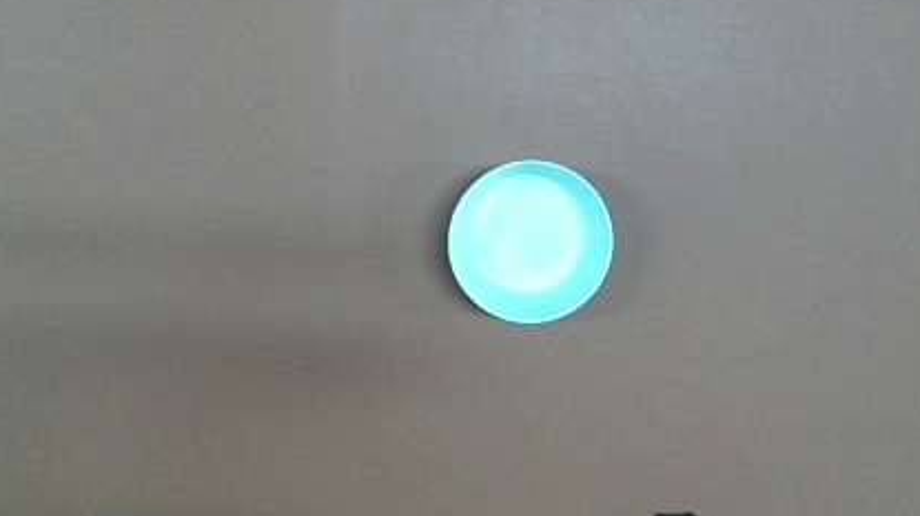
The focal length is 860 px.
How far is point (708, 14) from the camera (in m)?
0.649
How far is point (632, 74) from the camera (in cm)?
65.5
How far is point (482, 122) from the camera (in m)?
0.659
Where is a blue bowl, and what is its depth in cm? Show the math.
Pixel: (528, 235)
Opposite edges: (448, 241), (612, 241)
Span in pixels = 612 − 448 = 164 px
Actual span ≈ 12.3 cm
Depth = focal length × actual span / span in pixels = 860 × 12.3 / 164 = 64.5 cm
